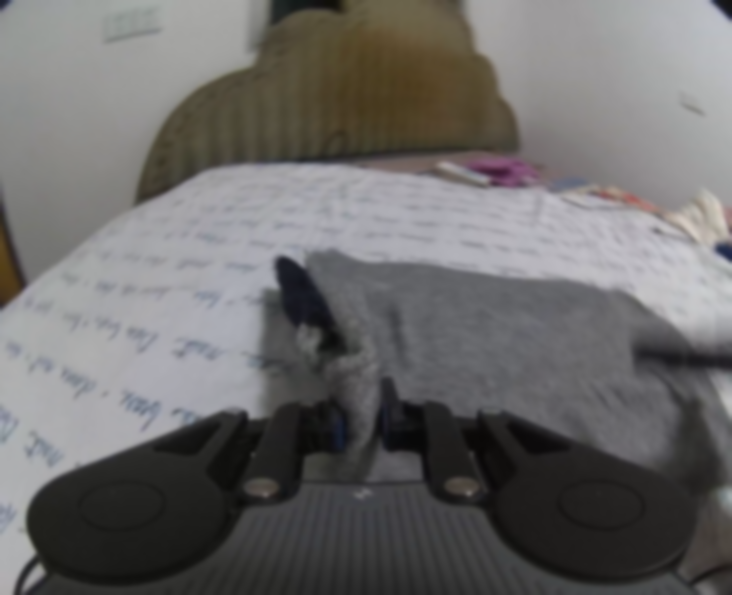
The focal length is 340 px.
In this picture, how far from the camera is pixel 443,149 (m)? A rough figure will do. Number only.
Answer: 1.44
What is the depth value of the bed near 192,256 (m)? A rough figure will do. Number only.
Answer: 0.38
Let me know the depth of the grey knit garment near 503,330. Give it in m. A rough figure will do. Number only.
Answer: 0.28
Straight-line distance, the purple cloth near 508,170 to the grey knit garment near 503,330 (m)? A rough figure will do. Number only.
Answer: 0.88
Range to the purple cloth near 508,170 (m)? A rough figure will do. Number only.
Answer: 0.95
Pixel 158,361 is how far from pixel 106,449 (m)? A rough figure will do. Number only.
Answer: 0.09
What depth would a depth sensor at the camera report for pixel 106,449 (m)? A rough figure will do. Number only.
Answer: 0.17
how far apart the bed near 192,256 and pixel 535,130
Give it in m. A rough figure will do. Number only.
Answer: 2.16
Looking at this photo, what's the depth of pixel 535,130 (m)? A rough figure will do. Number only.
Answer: 1.75
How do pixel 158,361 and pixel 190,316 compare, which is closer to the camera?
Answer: pixel 158,361
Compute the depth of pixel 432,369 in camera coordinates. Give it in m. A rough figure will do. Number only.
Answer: 0.24
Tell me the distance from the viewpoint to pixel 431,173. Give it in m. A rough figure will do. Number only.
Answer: 1.00
